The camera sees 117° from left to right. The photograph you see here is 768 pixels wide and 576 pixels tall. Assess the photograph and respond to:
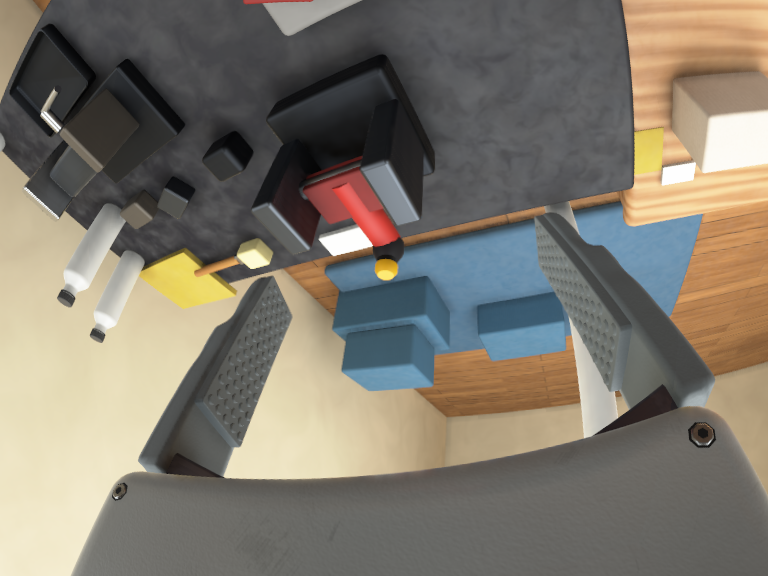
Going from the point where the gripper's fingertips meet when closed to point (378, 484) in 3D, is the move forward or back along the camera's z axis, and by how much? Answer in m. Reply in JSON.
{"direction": "back", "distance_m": 0.100}

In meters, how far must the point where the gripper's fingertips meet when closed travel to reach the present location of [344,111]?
0.31

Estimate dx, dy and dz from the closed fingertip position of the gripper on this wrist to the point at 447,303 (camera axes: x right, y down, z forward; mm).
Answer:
(337, 91, 1878)

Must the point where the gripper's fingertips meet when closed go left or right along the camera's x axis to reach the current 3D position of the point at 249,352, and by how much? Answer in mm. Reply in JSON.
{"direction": "left", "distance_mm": 54}

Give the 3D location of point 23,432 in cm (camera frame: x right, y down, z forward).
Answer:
(-105.8, 42.4, 68.2)

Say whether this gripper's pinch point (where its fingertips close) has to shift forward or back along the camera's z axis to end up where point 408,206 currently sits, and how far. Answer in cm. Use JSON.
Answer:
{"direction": "forward", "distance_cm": 19.6}

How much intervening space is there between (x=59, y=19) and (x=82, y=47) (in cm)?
6.3

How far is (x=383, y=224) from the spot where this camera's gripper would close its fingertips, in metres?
0.30

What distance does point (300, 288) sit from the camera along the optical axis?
213.7cm

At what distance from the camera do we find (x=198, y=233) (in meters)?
0.67

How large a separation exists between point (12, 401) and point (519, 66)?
140.2 centimetres

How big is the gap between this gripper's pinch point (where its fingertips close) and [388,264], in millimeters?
302

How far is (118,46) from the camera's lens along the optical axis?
343 millimetres

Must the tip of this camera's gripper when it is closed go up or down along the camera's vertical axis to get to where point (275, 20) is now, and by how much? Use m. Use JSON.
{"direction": "up", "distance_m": 0.267}

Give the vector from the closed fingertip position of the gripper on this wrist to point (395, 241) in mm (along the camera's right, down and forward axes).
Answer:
(6, -50, 316)

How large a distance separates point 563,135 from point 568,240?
409 mm

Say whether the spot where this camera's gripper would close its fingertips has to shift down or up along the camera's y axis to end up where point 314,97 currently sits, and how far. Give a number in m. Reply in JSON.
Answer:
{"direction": "up", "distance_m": 0.204}

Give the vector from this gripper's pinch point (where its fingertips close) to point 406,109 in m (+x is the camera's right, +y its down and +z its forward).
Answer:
(0.017, -0.192, 0.242)

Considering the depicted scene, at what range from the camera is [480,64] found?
36.8cm

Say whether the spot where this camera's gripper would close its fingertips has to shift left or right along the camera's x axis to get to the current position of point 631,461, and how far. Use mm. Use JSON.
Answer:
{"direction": "right", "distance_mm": 22}
